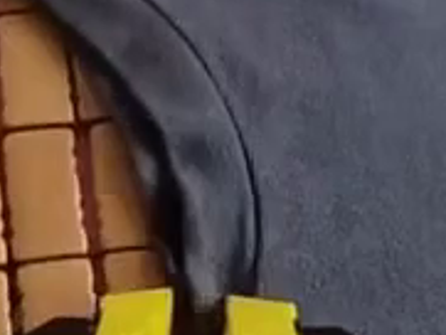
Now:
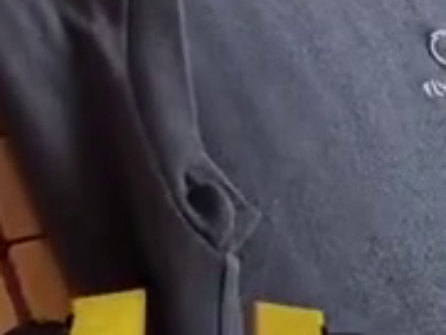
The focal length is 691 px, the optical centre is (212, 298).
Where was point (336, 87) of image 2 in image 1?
out of view
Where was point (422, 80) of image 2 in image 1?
out of view
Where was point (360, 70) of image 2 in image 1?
out of view
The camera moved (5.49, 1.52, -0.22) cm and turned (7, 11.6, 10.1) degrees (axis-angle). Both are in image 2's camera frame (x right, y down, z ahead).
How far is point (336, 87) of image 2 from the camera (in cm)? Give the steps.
In image 1: out of view, so can't triangulate
Depth by eye ~ 24.5 cm
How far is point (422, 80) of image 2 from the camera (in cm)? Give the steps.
In image 1: out of view, so can't triangulate
Depth by eye ~ 26.1 cm
